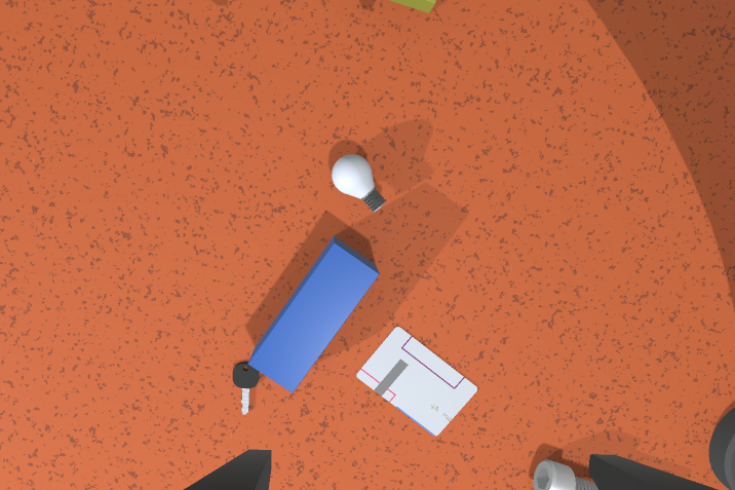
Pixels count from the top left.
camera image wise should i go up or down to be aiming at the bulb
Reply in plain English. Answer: Looks like up.
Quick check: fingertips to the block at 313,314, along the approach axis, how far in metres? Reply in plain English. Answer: Approximately 0.239 m.
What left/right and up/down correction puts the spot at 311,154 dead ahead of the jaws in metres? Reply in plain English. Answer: 0.039 m to the left and 0.077 m up.
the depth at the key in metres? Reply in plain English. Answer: It's 0.405 m away.
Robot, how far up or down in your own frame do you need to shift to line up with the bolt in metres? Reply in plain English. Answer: 0.173 m down in the wrist view.
